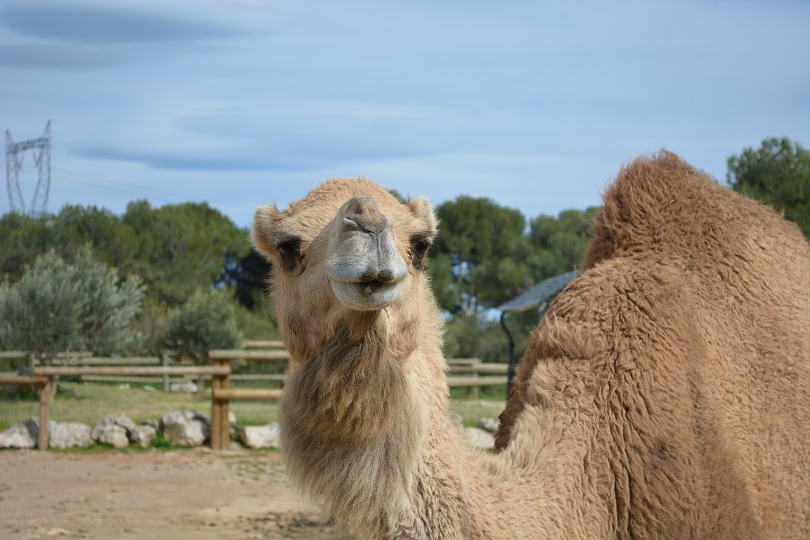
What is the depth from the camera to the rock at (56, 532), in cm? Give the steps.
Edges: (42, 533), (69, 531)
Real size across the view ≈ 25.2 cm
Size in pixels = √((69 − 42)² + (533 − 531)²) = 27 px
Focal length ≈ 740 px
Distance from the camera = focal length × real size ÷ size in pixels = 740 × 25.2 ÷ 27 = 690.7 cm
